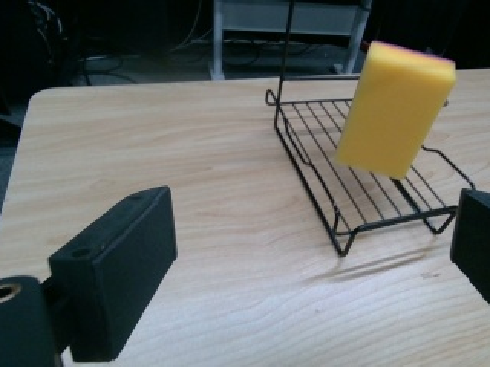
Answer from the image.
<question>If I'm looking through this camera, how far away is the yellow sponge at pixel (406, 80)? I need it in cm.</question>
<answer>Approximately 25.7 centimeters</answer>
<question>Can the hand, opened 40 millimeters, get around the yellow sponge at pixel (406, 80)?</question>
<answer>No</answer>
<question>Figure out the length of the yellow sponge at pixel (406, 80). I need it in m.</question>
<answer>Approximately 0.108 meters</answer>
